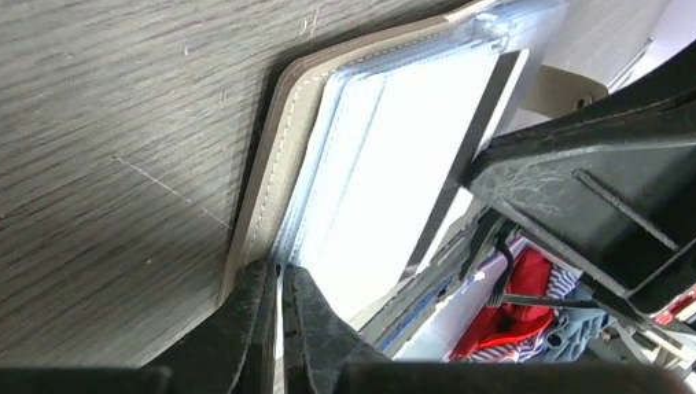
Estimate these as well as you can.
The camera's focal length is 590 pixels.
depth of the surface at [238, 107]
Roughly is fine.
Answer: 11 cm
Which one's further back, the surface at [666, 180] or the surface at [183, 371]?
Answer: the surface at [666, 180]
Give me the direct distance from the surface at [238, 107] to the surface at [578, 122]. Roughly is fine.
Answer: 13 cm
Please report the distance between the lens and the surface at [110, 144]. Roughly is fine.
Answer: 8 cm
